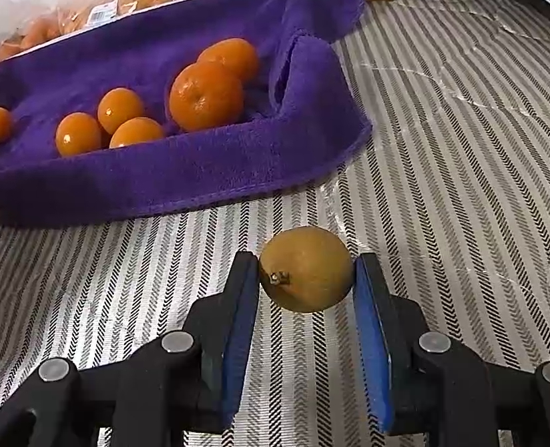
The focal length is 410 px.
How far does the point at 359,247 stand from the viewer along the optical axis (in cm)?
16.4

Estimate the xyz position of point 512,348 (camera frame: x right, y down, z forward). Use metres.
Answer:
(0.079, 0.046, 0.119)

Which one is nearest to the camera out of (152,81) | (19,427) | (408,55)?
(19,427)

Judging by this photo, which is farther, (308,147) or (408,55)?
(408,55)

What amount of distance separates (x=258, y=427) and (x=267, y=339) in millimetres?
34

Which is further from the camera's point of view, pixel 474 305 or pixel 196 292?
pixel 196 292

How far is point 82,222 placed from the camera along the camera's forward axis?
21.3 cm

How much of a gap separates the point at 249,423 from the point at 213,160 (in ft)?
0.361

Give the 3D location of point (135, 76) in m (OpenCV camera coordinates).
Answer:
(-0.115, -0.115, 0.305)

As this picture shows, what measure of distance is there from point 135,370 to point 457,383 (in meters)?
0.062

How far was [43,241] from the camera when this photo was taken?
21.4cm

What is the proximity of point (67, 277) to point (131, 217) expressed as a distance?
0.047 meters

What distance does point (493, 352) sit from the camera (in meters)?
0.121

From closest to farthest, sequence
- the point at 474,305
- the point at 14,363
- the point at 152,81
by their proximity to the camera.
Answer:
1. the point at 474,305
2. the point at 14,363
3. the point at 152,81

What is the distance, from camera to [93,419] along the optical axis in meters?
0.075

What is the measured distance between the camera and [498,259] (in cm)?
14.2

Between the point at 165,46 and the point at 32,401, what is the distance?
0.325 meters

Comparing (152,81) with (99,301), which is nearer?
(99,301)

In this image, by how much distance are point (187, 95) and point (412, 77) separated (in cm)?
13.5

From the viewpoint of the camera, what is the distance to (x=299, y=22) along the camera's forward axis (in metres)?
0.233

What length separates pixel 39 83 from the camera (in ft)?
1.182

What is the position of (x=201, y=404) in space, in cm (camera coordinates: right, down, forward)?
(-1.4, 3.5, 7.3)

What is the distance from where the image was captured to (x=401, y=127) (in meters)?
0.204
